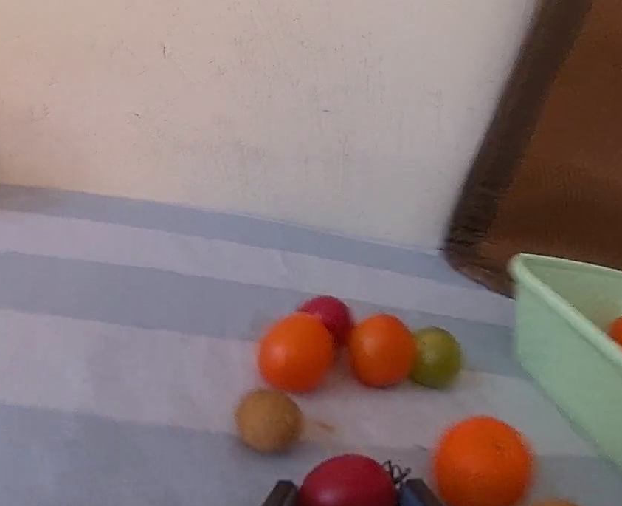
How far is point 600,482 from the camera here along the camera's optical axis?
0.205 m

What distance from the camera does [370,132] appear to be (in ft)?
1.333

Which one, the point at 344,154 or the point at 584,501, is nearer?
the point at 584,501

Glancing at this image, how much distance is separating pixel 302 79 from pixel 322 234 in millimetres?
117

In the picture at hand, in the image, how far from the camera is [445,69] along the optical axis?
1.286 ft

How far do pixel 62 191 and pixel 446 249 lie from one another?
30.4cm

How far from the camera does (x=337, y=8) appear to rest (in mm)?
360

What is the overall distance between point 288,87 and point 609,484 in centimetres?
31.9

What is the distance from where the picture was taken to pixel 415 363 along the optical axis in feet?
0.782

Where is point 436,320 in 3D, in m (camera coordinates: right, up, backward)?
(0.073, -0.039, -0.313)

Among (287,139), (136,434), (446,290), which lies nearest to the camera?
(136,434)

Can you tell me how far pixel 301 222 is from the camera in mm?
431

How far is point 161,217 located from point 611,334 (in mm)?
313

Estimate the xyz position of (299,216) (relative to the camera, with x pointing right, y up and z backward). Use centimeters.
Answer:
(-0.9, 2.8, -42.9)

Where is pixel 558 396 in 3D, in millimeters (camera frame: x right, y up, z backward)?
(127, -70, -255)

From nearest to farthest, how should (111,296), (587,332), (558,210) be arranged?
(587,332) < (111,296) < (558,210)

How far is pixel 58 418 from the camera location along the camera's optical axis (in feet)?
0.551

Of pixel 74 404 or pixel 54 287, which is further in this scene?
pixel 54 287

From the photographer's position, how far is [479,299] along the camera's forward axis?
366 millimetres

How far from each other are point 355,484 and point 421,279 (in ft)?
0.851

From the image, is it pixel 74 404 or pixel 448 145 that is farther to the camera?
pixel 448 145

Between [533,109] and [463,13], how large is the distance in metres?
0.092

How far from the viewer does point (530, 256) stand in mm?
299
